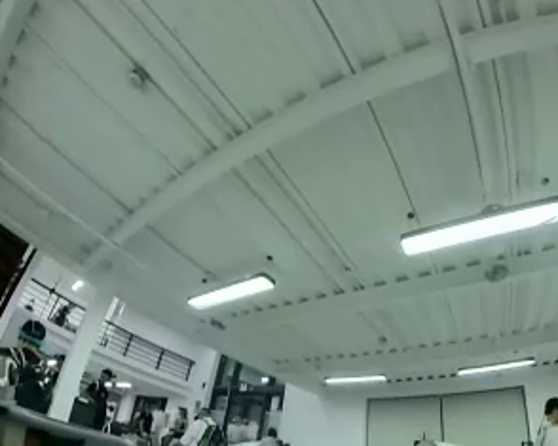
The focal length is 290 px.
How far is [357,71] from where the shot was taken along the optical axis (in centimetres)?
151.2

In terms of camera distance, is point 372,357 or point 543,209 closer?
point 543,209

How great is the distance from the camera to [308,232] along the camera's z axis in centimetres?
248.4

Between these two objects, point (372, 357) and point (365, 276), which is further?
point (372, 357)

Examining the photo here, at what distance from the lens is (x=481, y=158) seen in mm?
1389

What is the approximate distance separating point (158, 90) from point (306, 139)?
0.997m

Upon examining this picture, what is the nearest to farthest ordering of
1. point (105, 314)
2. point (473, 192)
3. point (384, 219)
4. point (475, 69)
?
point (475, 69) < point (473, 192) < point (384, 219) < point (105, 314)

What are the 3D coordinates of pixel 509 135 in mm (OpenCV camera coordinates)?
(1350, -624, 1443)

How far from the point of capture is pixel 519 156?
149.8cm

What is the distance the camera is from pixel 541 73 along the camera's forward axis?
115.1cm

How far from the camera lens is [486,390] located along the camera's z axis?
3426 mm

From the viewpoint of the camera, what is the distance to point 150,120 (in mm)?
2028

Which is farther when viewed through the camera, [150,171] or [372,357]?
[372,357]

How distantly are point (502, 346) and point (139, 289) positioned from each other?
517.0cm

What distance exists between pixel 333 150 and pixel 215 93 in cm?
80.6

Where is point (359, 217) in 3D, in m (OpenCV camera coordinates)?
(0.624, -0.059, 2.228)

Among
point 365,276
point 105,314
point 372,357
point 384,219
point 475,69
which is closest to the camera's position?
point 475,69

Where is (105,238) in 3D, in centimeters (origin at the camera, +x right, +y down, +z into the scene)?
(-169.3, 7.9, 274.3)

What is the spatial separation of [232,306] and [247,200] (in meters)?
1.934

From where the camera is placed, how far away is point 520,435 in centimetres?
262.7

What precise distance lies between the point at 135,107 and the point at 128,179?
0.707 metres

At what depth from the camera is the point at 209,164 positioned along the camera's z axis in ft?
6.501

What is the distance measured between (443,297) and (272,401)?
3583mm
